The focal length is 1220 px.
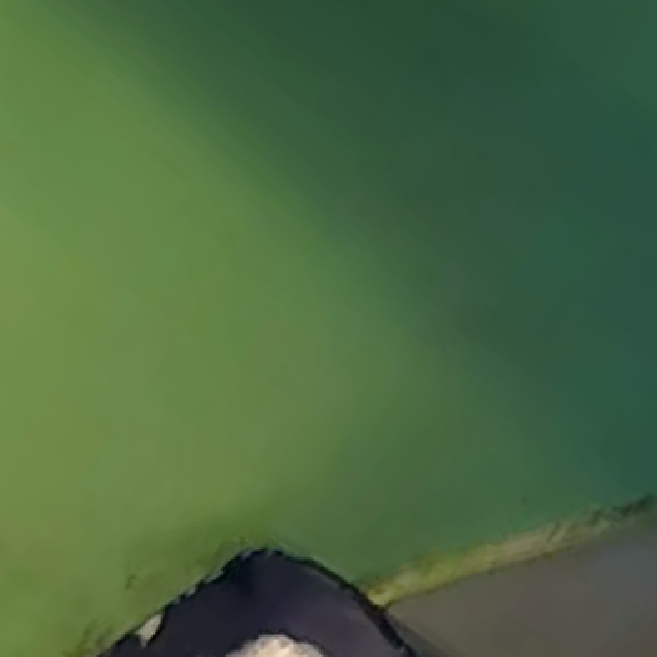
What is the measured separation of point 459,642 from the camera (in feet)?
2.89

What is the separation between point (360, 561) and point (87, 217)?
0.33 metres

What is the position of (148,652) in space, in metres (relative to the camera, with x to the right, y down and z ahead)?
(-0.104, 0.189, 0.719)

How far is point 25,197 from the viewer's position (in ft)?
1.90

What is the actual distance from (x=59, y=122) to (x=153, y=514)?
25.4cm

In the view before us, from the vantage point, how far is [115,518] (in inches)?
27.94

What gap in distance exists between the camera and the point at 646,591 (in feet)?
3.09

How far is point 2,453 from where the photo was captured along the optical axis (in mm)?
647

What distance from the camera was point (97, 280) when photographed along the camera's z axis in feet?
2.05

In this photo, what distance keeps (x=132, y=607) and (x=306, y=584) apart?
110 mm

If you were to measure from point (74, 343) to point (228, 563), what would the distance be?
0.19m

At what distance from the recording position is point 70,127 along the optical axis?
57.6 cm

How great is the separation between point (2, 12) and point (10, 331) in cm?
15.8

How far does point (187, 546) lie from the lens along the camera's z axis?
29.64 inches

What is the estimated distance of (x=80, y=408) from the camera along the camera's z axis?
654 mm

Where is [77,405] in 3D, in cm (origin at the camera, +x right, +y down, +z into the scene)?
(-13.0, 4.0, 65.2)

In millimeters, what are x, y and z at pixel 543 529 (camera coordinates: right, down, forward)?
(155, 145, 866)

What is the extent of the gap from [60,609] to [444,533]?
10.16 inches
